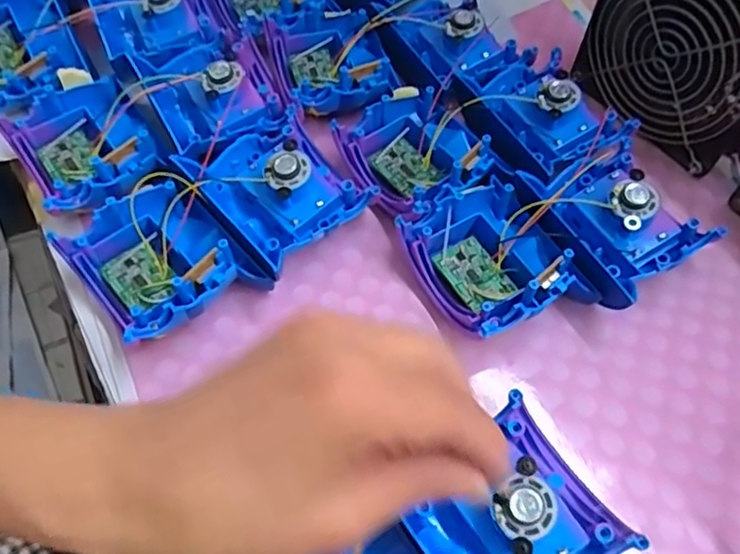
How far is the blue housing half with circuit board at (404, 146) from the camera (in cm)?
38.7
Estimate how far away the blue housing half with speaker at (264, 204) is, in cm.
36.6
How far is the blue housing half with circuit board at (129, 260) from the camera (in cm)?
33.6
